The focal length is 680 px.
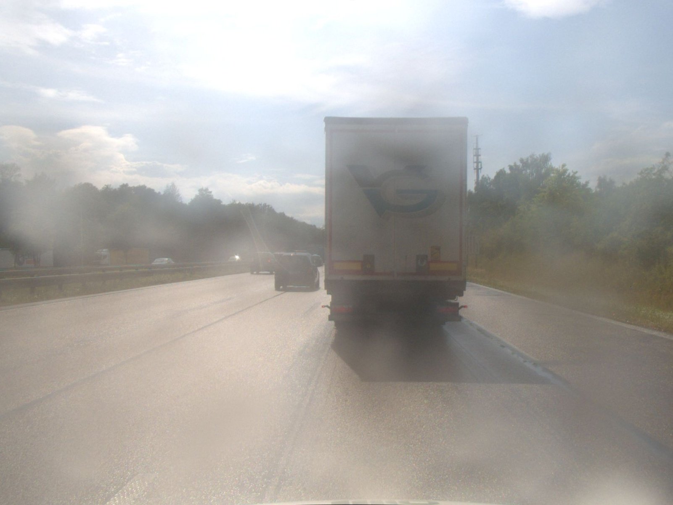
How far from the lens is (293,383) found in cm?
793

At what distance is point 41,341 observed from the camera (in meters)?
11.5

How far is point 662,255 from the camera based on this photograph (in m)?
32.5

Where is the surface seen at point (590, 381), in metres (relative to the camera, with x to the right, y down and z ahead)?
(3.15, 1.52, 8.37)

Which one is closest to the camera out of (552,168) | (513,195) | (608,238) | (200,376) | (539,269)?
(200,376)

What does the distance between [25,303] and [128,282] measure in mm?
9598

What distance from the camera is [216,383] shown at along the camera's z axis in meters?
8.08

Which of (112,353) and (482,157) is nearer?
(112,353)

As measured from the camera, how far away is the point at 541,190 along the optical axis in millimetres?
59718

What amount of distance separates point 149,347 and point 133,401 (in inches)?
165

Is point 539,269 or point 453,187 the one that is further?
point 539,269

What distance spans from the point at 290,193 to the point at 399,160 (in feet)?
6.64

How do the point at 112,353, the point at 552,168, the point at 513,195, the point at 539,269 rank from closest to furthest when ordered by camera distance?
the point at 112,353
the point at 513,195
the point at 539,269
the point at 552,168

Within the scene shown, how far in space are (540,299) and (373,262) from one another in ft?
42.6

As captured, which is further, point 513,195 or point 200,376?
point 513,195

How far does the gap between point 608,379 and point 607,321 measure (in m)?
7.68

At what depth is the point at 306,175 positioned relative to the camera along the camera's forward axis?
12.0 metres

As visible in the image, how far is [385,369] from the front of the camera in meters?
8.99

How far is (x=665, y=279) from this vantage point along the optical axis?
2881 centimetres

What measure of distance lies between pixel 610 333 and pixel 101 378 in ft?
32.1

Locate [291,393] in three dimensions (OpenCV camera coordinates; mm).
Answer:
(-494, 1473, 7459)

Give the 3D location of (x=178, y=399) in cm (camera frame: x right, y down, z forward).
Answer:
(-162, 143, 701)

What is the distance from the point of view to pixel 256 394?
287 inches
